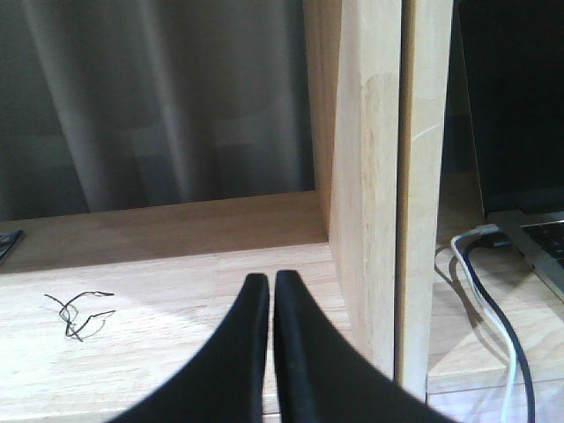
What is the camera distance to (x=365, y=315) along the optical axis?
0.27 metres

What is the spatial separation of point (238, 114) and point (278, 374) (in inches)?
21.30

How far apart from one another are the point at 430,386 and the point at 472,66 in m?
0.31

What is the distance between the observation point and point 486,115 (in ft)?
1.45

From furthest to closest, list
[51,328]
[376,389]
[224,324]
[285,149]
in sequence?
[285,149] → [51,328] → [224,324] → [376,389]

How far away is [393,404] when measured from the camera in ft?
0.20

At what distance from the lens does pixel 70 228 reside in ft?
1.76

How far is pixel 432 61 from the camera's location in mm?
207

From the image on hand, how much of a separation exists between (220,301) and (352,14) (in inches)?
10.11

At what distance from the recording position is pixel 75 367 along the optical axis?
1.063 ft

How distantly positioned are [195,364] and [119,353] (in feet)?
0.96

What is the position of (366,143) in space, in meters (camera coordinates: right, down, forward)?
(0.048, -0.025, 0.221)

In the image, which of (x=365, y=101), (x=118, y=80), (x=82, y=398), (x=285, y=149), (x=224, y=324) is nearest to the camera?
(x=224, y=324)

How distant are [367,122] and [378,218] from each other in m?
0.05

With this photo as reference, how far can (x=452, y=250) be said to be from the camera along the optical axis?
1.361 feet

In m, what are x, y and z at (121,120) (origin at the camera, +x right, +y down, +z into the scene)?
(-0.206, -0.100, 0.601)

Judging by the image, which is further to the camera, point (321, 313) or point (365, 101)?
point (365, 101)

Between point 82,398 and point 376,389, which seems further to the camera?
point 82,398

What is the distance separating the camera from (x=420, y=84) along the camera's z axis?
0.21 m

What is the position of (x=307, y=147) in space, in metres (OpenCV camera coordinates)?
(0.052, -0.065, 0.627)

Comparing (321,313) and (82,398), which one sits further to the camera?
(82,398)

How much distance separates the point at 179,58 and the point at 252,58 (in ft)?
0.31

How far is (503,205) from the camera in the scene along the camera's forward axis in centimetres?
44.5
